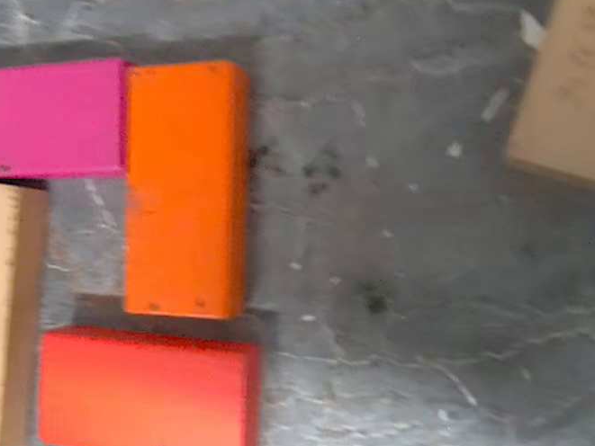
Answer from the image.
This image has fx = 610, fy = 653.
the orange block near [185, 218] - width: 31 mm.
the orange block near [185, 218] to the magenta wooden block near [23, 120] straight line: 55 mm.
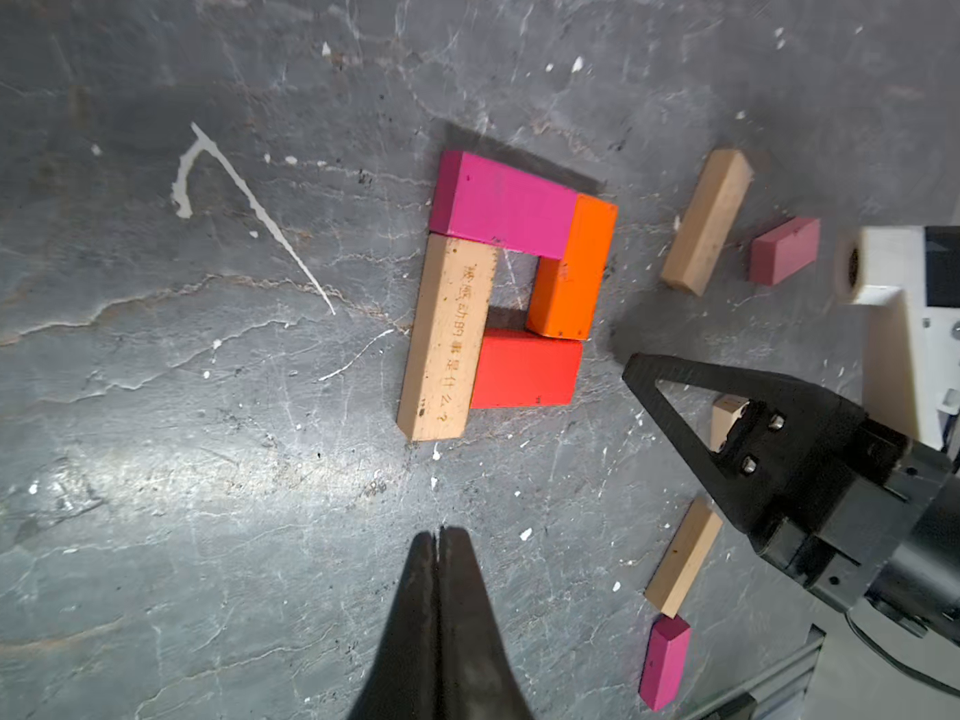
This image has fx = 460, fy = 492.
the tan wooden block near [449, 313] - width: 28 mm.
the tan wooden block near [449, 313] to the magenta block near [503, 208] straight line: 43 mm.
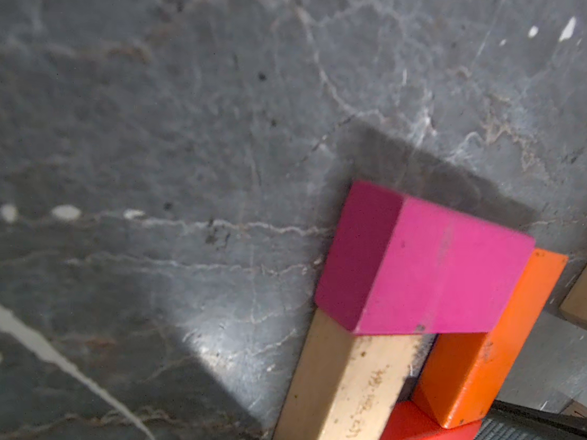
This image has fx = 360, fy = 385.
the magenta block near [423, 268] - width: 27 mm.
